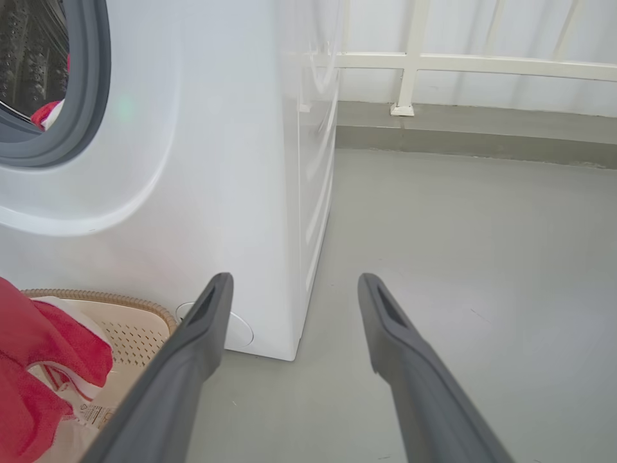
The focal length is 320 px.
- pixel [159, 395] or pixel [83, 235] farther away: Pixel [83, 235].
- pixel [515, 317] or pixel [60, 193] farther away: Pixel [515, 317].
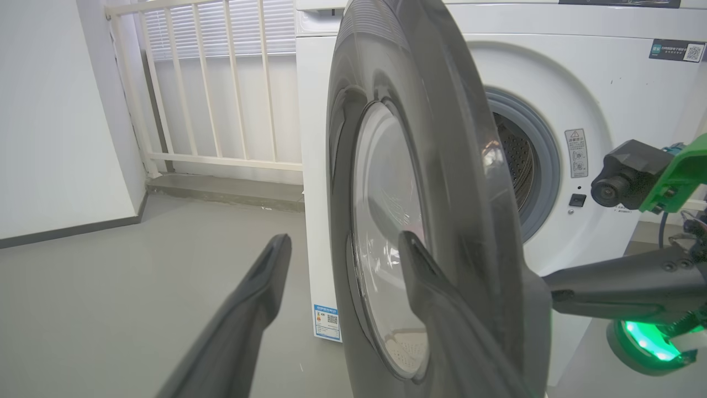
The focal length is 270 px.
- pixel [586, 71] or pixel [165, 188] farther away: Pixel [165, 188].
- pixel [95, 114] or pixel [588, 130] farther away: Pixel [95, 114].
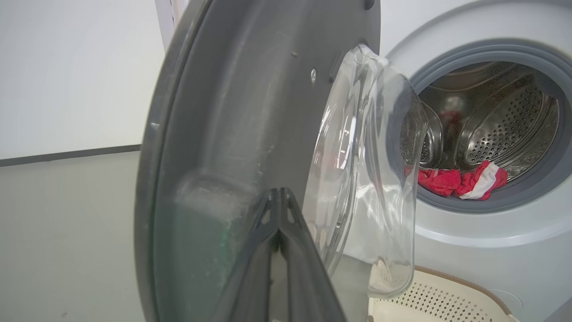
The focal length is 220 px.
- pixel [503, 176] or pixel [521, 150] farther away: Pixel [521, 150].
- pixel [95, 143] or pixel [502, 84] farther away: Pixel [95, 143].
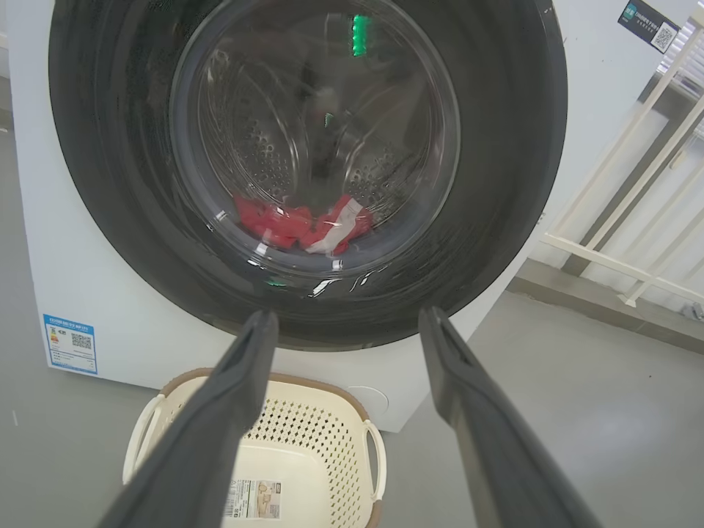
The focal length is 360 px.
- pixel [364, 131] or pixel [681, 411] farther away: Pixel [681, 411].
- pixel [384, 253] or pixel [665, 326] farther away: Pixel [665, 326].
